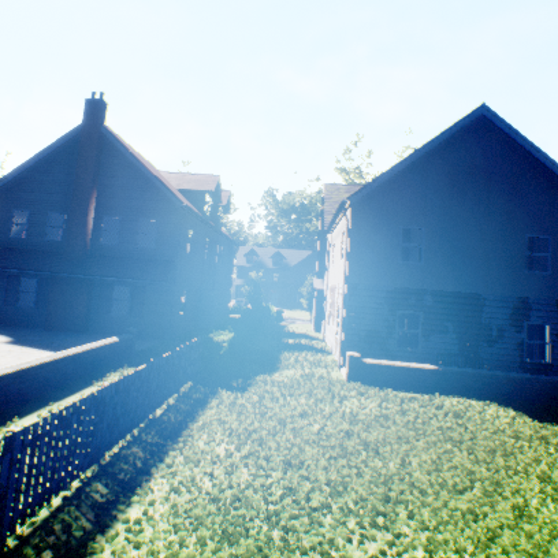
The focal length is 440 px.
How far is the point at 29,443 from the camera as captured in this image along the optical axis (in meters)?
5.44

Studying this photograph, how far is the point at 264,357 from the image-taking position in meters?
19.7

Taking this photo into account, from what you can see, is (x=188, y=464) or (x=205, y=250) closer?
(x=188, y=464)

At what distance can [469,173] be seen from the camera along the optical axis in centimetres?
1835

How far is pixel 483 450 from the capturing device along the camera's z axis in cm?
1009

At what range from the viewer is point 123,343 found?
53.7 feet

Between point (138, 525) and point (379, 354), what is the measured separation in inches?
541

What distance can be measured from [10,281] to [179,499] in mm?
20601

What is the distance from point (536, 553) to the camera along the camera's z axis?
20.5ft

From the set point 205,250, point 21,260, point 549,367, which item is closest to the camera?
point 549,367

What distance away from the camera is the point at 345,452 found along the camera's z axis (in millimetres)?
9183

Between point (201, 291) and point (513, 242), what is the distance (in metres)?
18.7

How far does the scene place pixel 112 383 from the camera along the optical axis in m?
7.77

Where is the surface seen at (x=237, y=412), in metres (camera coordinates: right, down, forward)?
(-1.04, 3.21, 11.13)

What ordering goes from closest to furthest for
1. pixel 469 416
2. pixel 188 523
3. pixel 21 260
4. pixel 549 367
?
pixel 188 523 < pixel 469 416 < pixel 549 367 < pixel 21 260

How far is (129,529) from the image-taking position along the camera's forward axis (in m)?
5.75

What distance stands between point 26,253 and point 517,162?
23708 mm

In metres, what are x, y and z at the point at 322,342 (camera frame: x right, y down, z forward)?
(2.47, 3.57, 26.15)

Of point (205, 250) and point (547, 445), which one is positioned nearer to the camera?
point (547, 445)

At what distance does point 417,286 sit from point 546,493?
10.9 metres

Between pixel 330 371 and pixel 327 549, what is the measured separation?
38.7ft

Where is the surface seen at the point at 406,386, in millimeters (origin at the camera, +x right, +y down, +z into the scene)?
(4390, 3613, 15805)

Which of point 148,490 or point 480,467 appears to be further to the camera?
point 480,467
